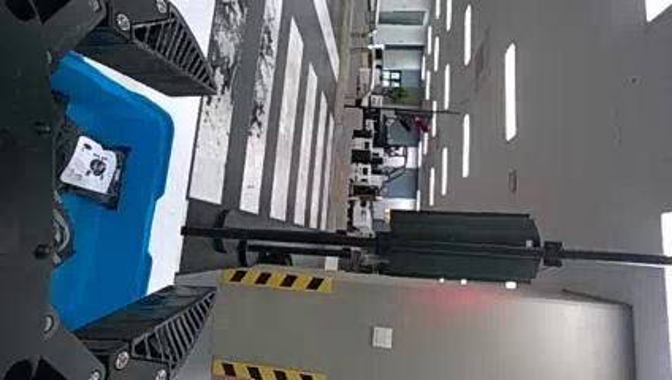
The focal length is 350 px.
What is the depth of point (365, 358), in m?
2.267
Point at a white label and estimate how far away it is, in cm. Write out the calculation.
Position in the image: (89, 170)
Edge pixels: (82, 187), (101, 147)
Apparent span = √((101 - 82)² + (187 - 147)²) = 44 px
Real span ≈ 5.2 cm
Distance from the camera = focal length · real span / apparent span = 350 · 5.2 / 44 = 41.4 cm
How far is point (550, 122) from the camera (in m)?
3.387
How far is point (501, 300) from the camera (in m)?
2.234
